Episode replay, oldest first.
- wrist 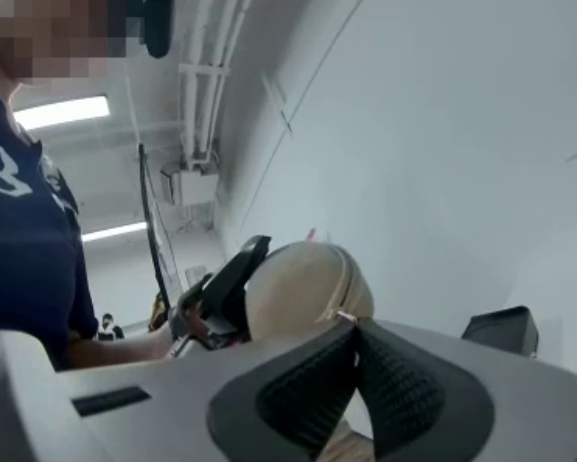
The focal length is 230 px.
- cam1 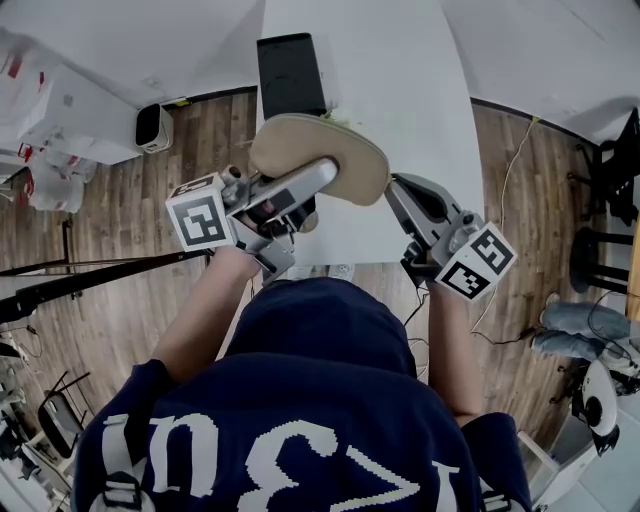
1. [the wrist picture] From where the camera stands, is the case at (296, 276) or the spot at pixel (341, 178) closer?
case at (296, 276)
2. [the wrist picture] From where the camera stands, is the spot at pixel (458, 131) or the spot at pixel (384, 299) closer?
spot at pixel (458, 131)
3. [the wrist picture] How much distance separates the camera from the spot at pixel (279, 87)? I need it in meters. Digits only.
1.592
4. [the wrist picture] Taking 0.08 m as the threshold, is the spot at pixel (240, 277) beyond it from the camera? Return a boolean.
true
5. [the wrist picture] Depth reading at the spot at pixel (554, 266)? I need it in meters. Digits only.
0.412
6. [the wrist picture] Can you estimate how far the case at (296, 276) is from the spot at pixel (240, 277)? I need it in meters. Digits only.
0.061
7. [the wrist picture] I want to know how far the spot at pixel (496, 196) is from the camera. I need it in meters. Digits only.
0.538
